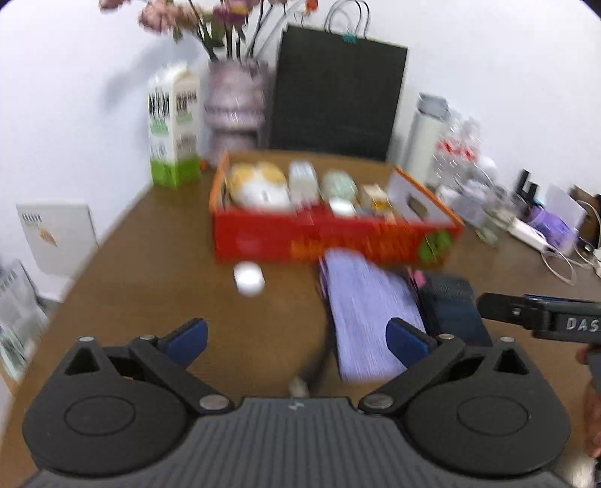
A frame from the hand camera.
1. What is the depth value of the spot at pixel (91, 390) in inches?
about 2.0 in
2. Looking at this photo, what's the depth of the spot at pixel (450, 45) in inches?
about 18.8 in
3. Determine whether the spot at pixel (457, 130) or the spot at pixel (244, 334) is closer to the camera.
the spot at pixel (244, 334)
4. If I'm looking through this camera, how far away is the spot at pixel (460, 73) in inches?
about 20.5 in
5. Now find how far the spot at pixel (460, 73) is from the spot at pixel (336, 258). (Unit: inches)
about 25.1 in
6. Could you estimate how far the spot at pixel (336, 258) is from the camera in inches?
about 11.7 in
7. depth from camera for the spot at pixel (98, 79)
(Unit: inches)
about 18.9 in
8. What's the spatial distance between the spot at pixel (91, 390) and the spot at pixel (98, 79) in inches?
about 31.2 in
